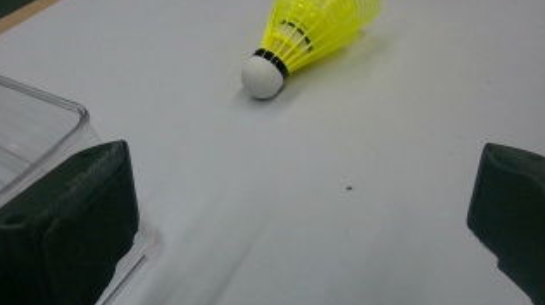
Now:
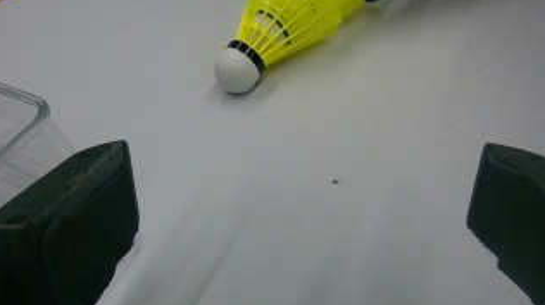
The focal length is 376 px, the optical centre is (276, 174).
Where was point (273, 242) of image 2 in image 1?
[289, 244]
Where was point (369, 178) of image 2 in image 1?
[382, 185]
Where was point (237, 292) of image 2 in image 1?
[254, 291]
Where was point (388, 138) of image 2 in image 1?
[400, 147]
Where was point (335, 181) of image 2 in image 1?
[349, 188]
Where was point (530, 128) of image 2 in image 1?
[539, 138]
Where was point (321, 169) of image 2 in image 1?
[335, 176]
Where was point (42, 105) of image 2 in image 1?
[83, 113]
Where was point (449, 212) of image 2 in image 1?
[458, 219]
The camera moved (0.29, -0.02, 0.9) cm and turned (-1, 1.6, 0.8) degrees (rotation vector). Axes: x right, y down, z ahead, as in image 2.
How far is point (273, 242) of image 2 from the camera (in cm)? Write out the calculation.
Same point in image 1: (289, 244)
Lens distortion: small
Without the rotation = (289, 244) rotated by (1, -1.6, -0.8) degrees = (279, 237)
Shift in x = 279 - 273 = 6 px, too small to triangulate
Depth by eye ~ 16.5 cm
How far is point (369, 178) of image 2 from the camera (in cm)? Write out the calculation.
Same point in image 1: (382, 185)
Lens distortion: small
Without the rotation = (382, 185) rotated by (1, -1.6, -0.8) degrees = (371, 177)
Shift in x = 371 - 369 = 2 px, too small to triangulate
Depth by eye ~ 18.0 cm
